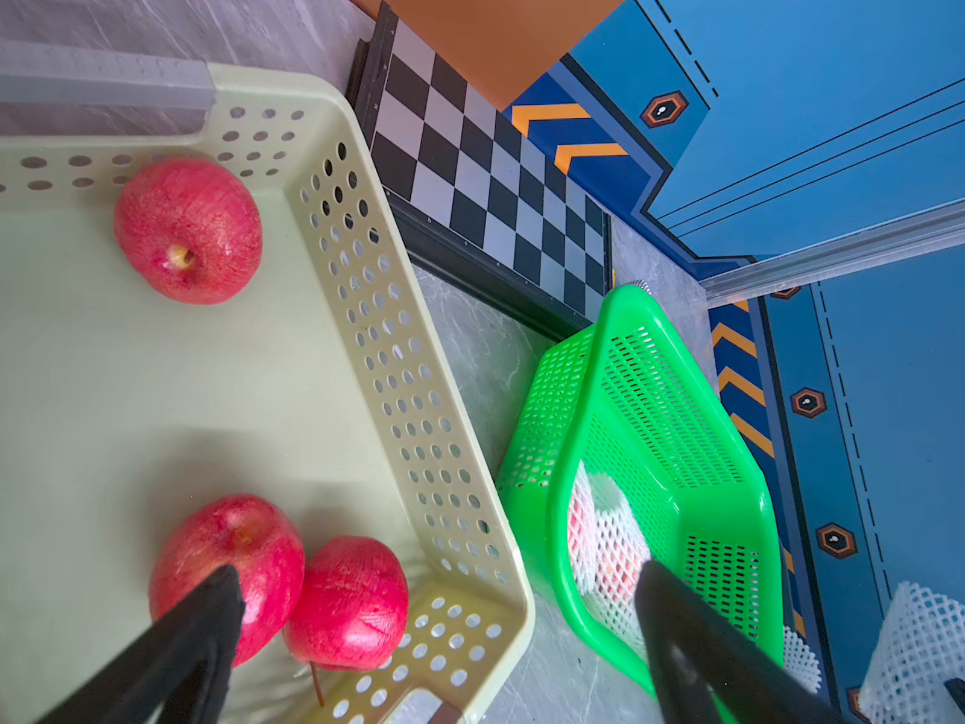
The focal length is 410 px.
- After mirroring the image left-to-right, on which side of the gripper, left or right, would the red apple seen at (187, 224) sit?
- Right.
- If the wrist camera were remounted upside down, on which side of the red apple would the gripper show up in its photos, right or left?
- Left.
